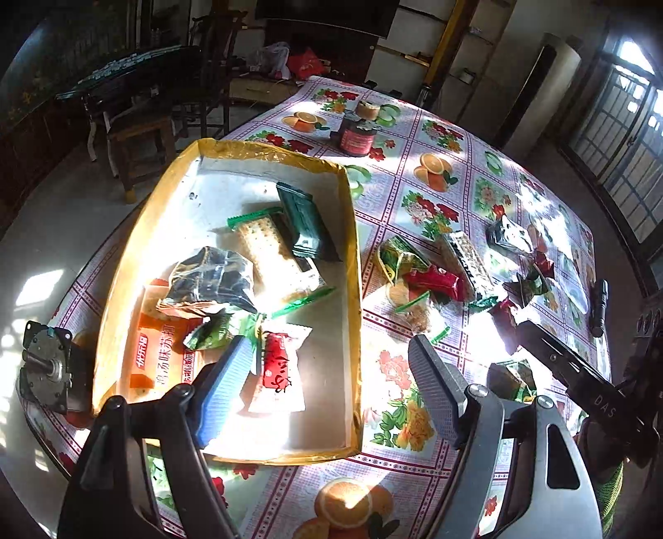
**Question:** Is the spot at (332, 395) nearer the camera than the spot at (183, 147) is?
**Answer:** yes

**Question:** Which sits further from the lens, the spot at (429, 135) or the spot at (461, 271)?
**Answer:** the spot at (429, 135)

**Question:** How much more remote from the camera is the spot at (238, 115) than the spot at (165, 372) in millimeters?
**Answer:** 1541 millimeters

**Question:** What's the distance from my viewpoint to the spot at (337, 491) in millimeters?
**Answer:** 136 millimeters

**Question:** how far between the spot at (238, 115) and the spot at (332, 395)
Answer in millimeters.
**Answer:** 2153 millimeters

